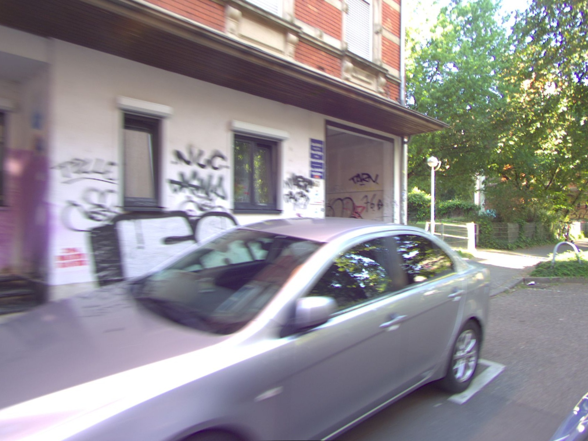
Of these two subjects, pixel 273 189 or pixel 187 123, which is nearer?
pixel 187 123

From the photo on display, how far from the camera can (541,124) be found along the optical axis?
1243 centimetres

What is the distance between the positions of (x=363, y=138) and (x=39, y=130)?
24.5ft

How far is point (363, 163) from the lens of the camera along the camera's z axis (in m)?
10.0

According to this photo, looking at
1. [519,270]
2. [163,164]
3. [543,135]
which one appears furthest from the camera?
[543,135]

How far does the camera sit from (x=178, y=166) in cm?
550

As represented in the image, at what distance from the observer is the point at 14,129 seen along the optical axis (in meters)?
5.15

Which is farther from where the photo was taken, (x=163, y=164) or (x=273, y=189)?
(x=273, y=189)

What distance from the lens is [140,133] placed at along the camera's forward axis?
5.68 meters

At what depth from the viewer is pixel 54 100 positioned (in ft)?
14.6

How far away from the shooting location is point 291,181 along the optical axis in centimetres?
695

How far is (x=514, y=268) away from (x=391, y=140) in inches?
198

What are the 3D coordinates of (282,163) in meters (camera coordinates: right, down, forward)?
(-0.21, -1.02, 6.79)

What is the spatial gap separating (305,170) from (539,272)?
6.66 metres

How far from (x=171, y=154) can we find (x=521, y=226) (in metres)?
16.7

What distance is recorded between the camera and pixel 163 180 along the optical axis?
5.37 m

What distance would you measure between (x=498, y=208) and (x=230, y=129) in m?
14.5

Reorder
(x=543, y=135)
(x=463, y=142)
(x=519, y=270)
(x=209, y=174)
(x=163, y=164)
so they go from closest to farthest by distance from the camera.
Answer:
(x=163, y=164) → (x=209, y=174) → (x=519, y=270) → (x=543, y=135) → (x=463, y=142)

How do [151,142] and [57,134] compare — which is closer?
[57,134]

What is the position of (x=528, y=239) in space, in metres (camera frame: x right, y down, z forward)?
(10.99, 0.84, 16.88)

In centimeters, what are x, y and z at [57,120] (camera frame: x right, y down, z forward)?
(-286, -117, 447)

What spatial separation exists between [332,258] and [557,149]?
470 inches

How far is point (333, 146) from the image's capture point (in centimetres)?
1081
